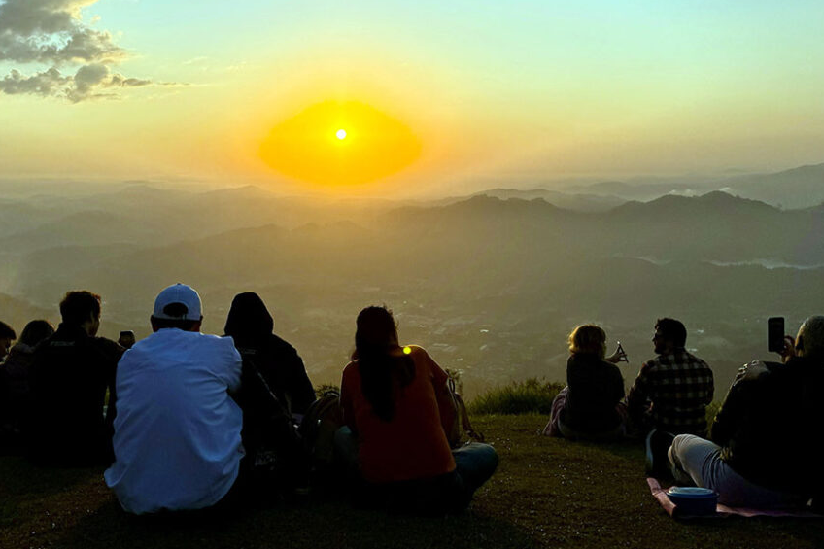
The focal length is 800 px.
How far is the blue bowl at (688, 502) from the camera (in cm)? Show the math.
Endpoints: (667, 497), (717, 497)
Actual span ≈ 35.0 cm
Span in the image = 717 − 667 = 50 px
Depth = focal length × actual span / span in the image = 800 × 35.0 / 50 = 560.0 cm
